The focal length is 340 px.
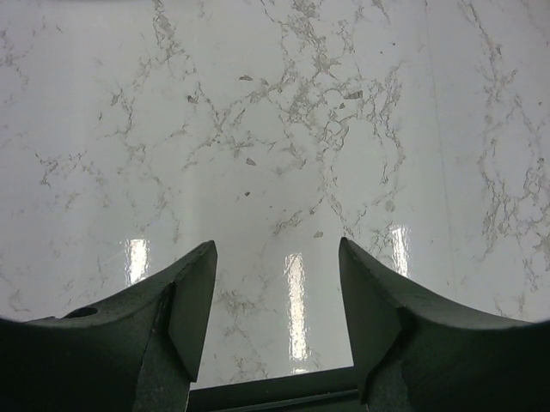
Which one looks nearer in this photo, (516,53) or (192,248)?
(192,248)

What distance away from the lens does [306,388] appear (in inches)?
13.28

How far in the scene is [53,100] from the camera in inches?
12.10

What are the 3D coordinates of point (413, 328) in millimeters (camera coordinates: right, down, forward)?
(26, 24, 66)

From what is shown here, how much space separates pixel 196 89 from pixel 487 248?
38.9cm

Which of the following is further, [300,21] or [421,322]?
[300,21]

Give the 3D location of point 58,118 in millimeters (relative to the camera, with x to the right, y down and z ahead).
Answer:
(-204, -82, 306)

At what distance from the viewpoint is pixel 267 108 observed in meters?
0.360

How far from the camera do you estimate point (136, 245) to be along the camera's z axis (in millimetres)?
311

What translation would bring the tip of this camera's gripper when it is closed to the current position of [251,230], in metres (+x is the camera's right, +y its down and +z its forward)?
(-0.027, 0.005, 0.191)

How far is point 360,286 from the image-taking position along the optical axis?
10.8 cm

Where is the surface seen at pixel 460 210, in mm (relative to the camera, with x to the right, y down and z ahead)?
(220, 4, 408)

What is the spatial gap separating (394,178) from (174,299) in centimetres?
34.4

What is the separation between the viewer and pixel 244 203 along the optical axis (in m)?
0.342

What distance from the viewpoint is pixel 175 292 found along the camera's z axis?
92 mm

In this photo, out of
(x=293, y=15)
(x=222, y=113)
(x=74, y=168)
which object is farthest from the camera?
(x=293, y=15)

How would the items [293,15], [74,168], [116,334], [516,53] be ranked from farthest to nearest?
[516,53], [293,15], [74,168], [116,334]

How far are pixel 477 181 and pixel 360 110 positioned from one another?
177 millimetres

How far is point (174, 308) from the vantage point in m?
0.090

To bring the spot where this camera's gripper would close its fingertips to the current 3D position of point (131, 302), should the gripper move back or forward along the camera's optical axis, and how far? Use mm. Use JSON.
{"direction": "back", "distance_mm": 68}

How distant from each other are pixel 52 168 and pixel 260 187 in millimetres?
192

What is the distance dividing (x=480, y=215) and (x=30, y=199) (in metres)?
0.486

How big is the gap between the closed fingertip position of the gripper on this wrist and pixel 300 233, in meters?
0.205

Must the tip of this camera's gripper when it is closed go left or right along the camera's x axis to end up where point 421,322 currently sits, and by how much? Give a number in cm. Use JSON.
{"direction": "right", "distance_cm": 2.9}

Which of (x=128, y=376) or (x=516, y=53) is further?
(x=516, y=53)

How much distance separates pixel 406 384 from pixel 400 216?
335 mm

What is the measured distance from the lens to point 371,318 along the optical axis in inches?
3.75
